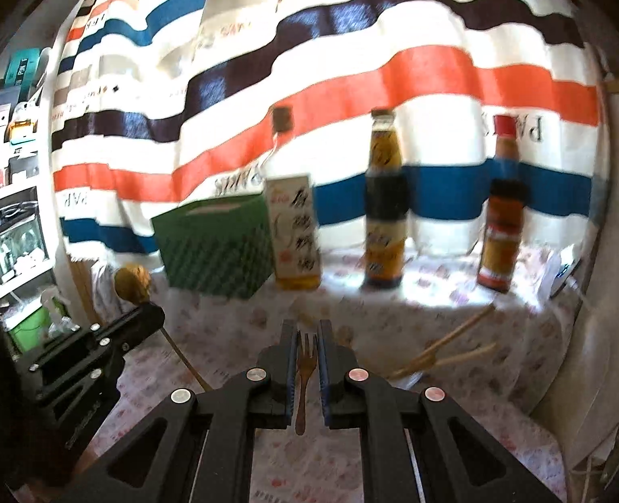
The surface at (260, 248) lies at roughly 36.9cm from the camera.
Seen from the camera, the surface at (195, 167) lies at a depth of 38.4cm.
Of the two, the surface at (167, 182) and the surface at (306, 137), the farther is the surface at (167, 182).
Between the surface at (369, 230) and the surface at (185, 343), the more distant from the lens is the surface at (185, 343).
